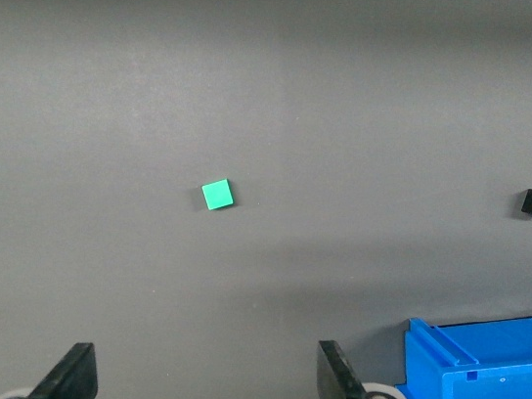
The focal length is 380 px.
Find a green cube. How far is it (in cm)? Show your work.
Pixel: (216, 193)
Edges: (205, 198), (230, 191)
Apparent size = √((230 − 205)² + (198 − 191)²) = 26 px
Physical size ≈ 3.7 cm
Distance = focal length × physical size / apparent size = 380 × 3.7 / 26 = 54.1 cm
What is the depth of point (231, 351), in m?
0.61
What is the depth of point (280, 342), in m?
0.60
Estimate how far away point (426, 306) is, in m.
0.59
